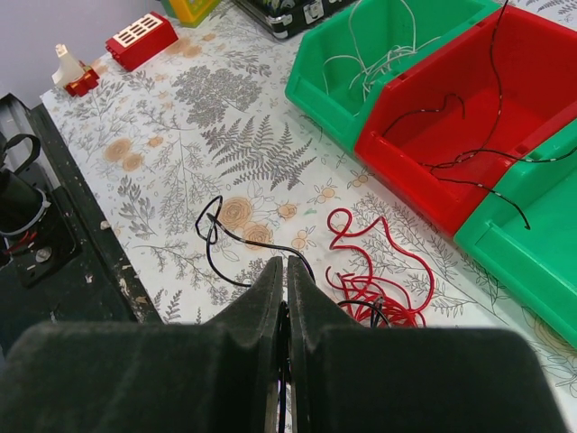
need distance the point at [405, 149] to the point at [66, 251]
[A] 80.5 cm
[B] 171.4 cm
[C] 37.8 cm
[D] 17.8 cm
[C]
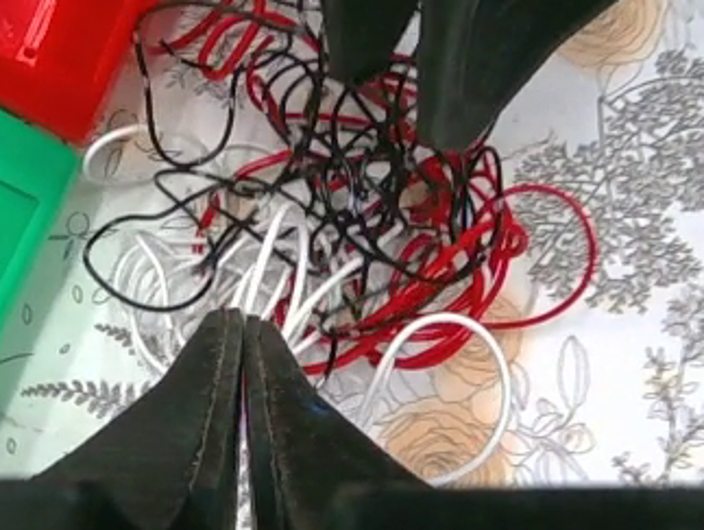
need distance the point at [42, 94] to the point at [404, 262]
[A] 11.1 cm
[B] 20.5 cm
[A]
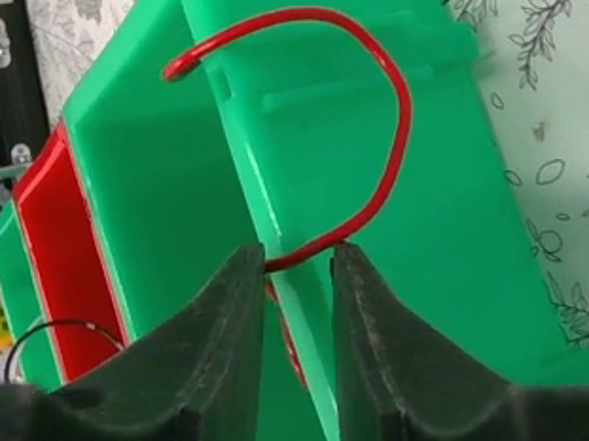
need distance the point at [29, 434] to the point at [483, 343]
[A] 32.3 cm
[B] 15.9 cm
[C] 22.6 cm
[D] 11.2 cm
[B]
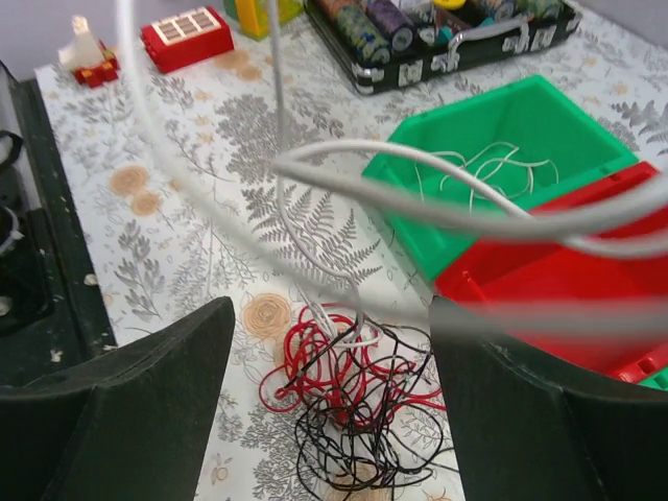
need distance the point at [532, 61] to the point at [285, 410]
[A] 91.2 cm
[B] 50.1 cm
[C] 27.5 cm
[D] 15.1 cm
[B]
